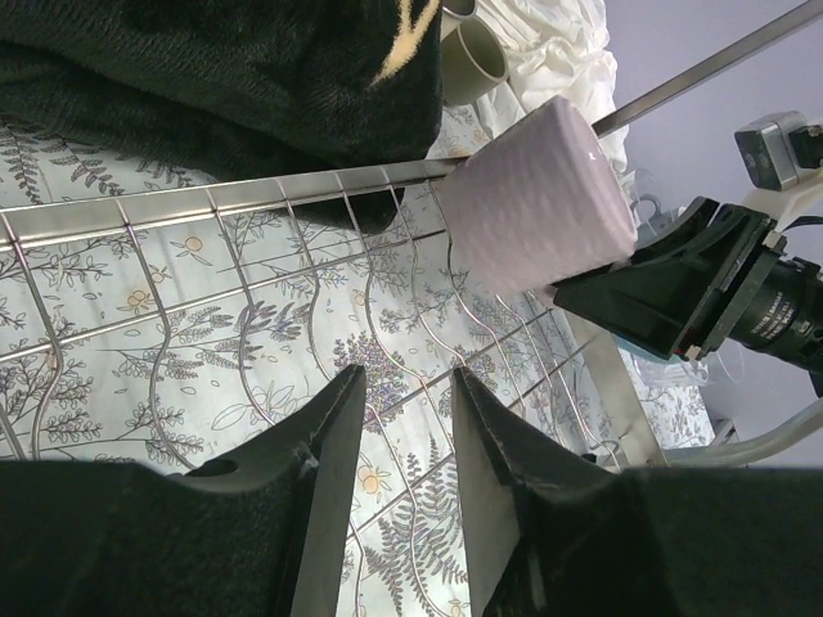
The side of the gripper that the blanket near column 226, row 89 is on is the left.
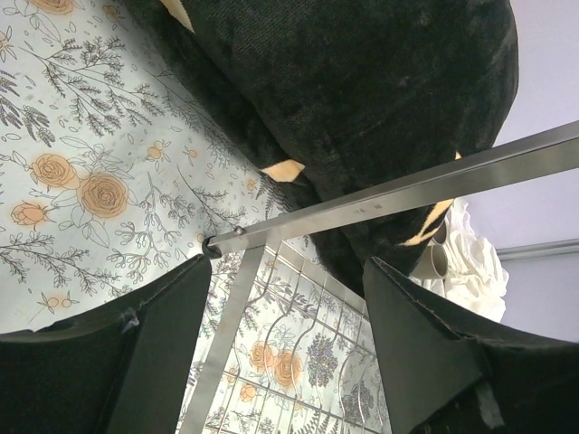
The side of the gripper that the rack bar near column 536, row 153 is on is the right.
